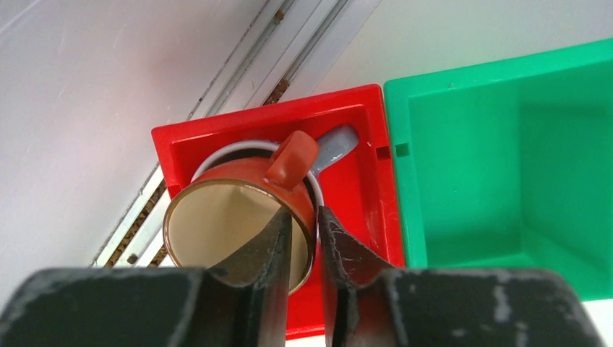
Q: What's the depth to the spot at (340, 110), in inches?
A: Approx. 6.1 in
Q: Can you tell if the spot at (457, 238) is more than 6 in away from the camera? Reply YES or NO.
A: YES
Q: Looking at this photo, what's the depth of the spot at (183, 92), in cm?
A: Approx. 24.6 cm
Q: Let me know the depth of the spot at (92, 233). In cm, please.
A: Approx. 28.0 cm
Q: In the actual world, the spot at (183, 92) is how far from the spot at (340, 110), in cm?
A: Approx. 15.1 cm
